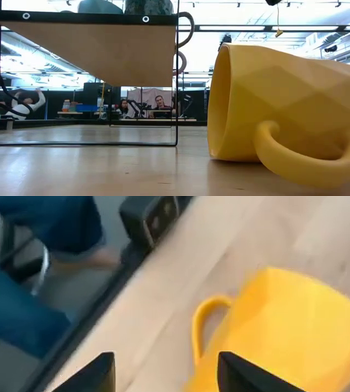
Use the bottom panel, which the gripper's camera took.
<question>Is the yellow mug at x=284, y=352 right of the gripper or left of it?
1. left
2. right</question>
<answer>2</answer>
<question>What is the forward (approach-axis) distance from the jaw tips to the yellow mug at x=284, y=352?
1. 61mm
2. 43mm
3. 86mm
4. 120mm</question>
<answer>1</answer>
